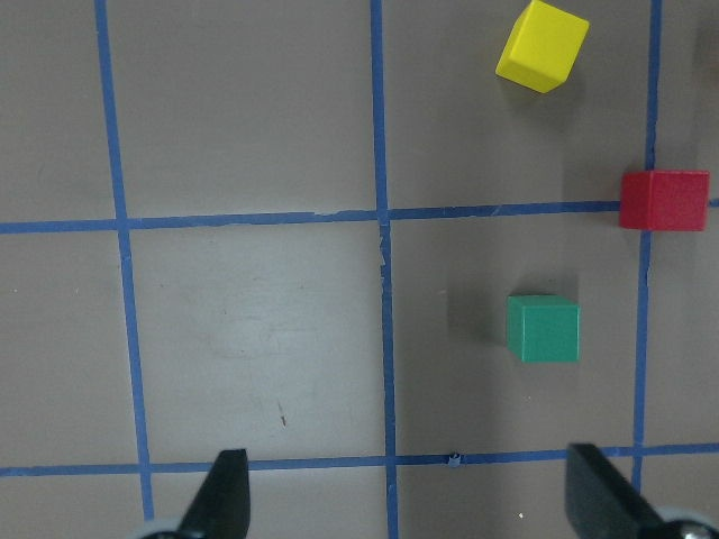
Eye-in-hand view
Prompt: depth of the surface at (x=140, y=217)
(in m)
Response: approx. 0.476m

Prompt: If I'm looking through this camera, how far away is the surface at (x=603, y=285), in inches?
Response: approx. 19.1in

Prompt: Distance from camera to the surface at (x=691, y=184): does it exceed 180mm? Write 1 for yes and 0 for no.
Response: 1

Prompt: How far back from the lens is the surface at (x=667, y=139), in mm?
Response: approx. 467mm

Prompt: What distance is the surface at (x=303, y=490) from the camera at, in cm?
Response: approx. 51.2cm

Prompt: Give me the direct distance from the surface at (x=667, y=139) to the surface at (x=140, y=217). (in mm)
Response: approx. 482mm

